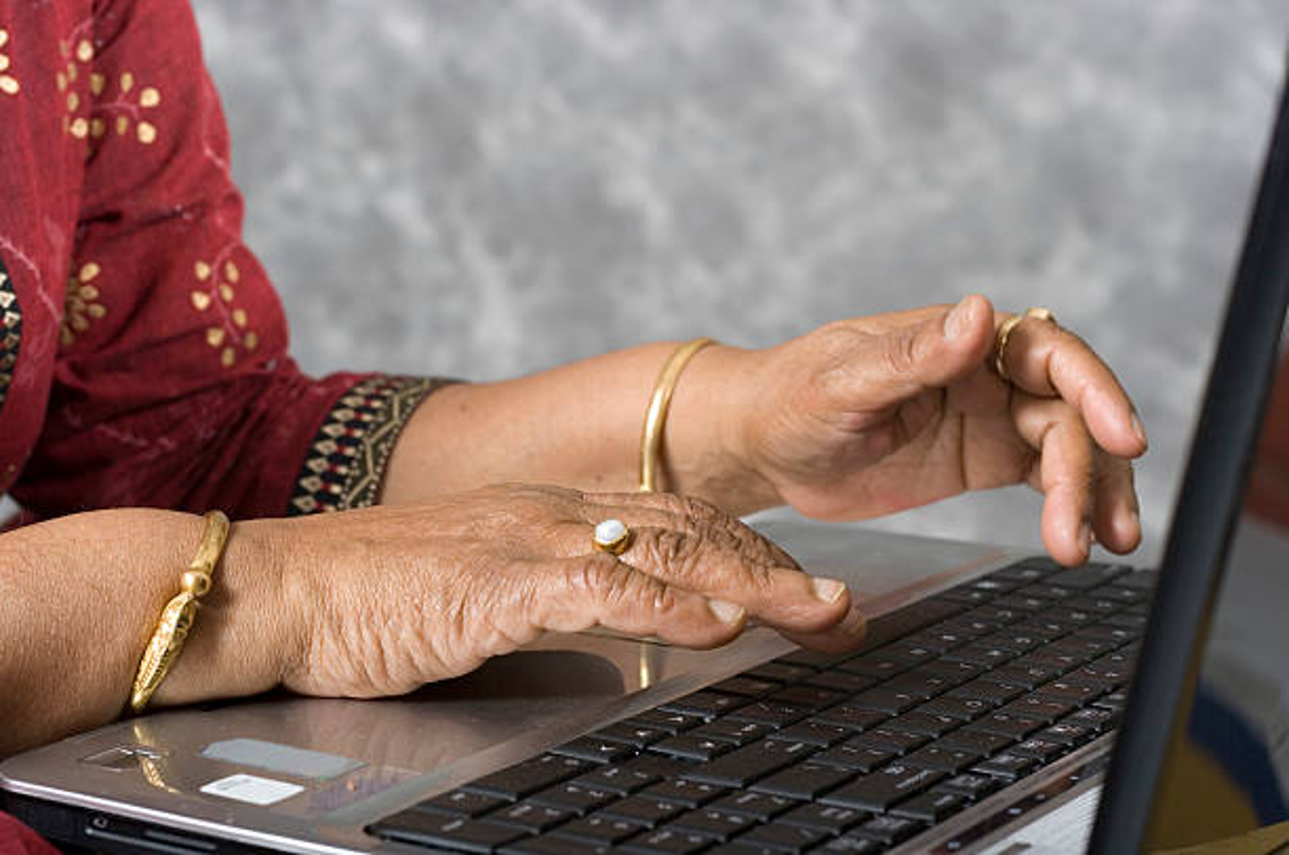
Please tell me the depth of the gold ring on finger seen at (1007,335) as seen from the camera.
I'd estimate 914 mm.

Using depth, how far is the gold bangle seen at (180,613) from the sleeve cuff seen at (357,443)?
It comes to 271 mm.

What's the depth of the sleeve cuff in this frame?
1058 mm, roughly.

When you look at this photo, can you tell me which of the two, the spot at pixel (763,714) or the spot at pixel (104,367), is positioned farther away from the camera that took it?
Farther: the spot at pixel (104,367)

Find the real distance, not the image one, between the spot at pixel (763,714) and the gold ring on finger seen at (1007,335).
My estimate is 202 mm.

